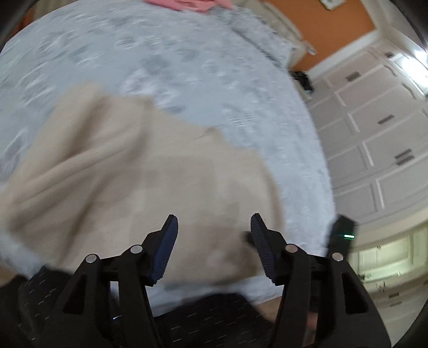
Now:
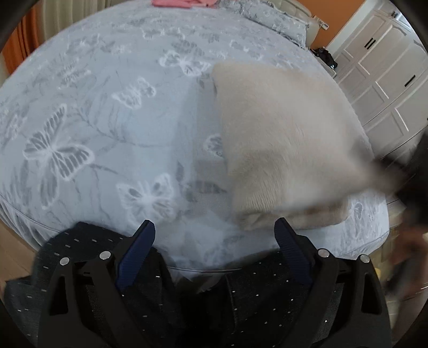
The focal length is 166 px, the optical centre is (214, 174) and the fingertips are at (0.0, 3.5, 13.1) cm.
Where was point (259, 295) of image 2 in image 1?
[195, 330]
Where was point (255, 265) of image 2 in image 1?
[191, 308]
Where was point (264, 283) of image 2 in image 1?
[201, 319]
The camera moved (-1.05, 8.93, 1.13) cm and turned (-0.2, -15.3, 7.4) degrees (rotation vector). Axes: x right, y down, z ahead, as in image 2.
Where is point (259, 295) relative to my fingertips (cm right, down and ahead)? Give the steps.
In image 1: (195, 330)
Lens distortion: too large to triangulate
Depth ≈ 13.4 cm
Right of the camera ≈ 4.7 cm
Down from the camera ≈ 12.6 cm
From the fingertips = (right, down, depth) − fingertips = (4.7, 12.6, 13.4) − (0.0, 3.5, 13.1) = (4.7, 9.1, 0.3) cm
Would closing now pinch that exact spot? no
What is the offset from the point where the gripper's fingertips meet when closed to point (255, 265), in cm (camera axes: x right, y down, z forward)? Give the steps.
In image 1: (191, 308)
Lens distortion: too large to triangulate
Depth ≈ 17.0 cm
Right of the camera ≈ 4.9 cm
Down from the camera ≈ 10.7 cm
From the fingertips = (right, down, depth) − fingertips = (4.9, 10.7, 17.0) − (0.0, 3.5, 13.1) = (4.9, 7.2, 3.9) cm
Would closing now pinch that exact spot? no
